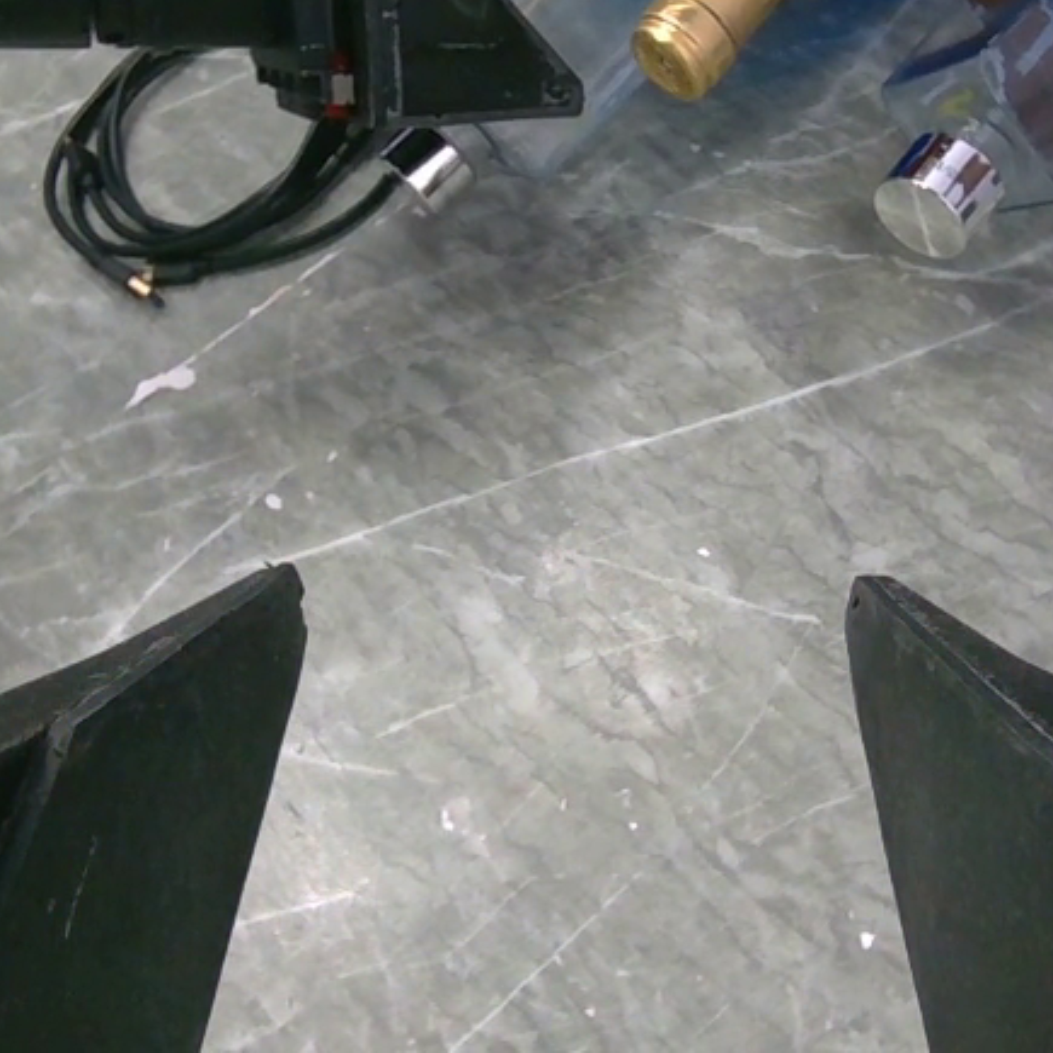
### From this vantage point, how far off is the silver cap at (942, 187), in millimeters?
319 millimeters

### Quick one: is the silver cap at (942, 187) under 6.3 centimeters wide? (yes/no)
yes

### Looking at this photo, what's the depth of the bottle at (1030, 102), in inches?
12.4 inches

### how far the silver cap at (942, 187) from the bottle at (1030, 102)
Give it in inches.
1.4 inches

